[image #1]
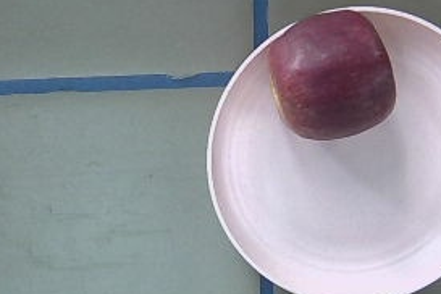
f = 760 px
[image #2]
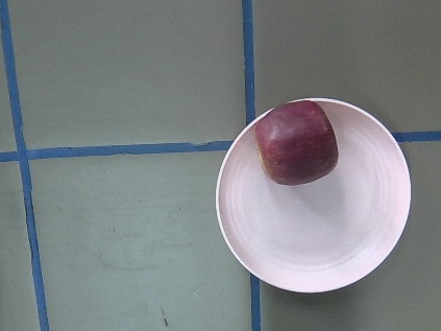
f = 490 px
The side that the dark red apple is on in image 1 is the right.
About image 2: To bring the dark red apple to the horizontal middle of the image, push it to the left.
